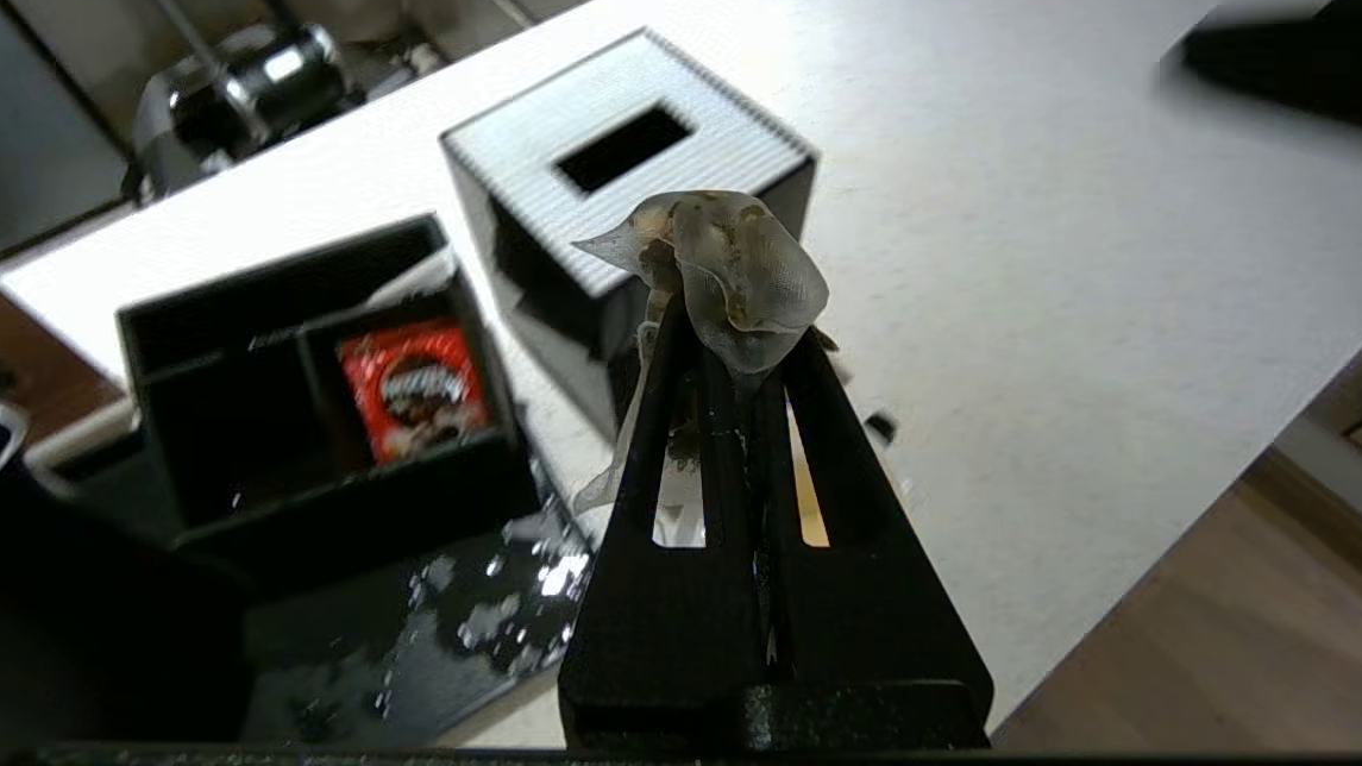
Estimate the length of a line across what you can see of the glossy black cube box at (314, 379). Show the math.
Real size ~ 16.7 cm
Edges: (278, 261), (373, 566)
Size in pixels = sqrt((373 - 278)**2 + (566 - 261)**2) = 319 px
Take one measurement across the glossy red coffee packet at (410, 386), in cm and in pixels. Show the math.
Real size ~ 6.6 cm
Edges: (356, 406), (472, 364)
Size in pixels = sqrt((472 - 356)**2 + (406 - 364)**2) = 123 px
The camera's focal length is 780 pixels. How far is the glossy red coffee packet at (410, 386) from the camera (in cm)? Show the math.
Distance = focal length * real size / size in pixels = 780 * 6.6 / 123 = 41.9 cm
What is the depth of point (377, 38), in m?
1.726
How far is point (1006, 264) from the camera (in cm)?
52.6
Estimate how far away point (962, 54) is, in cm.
64.4
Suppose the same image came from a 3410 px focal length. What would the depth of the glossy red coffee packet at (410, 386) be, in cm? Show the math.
Distance = focal length * real size / size in pixels = 3410 * 6.6 / 123 = 183.0 cm
